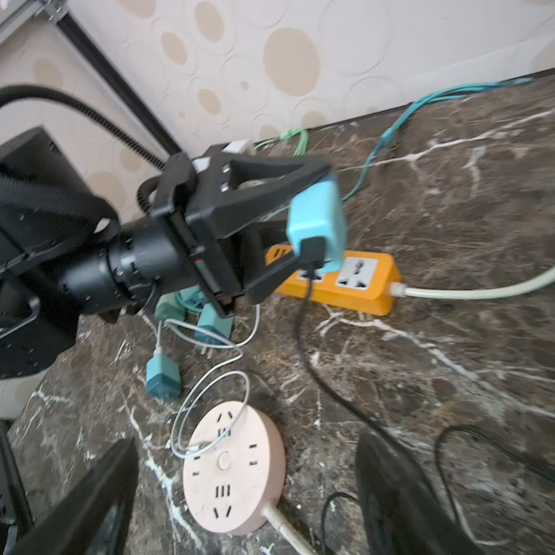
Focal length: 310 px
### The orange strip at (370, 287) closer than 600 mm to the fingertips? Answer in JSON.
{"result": true}

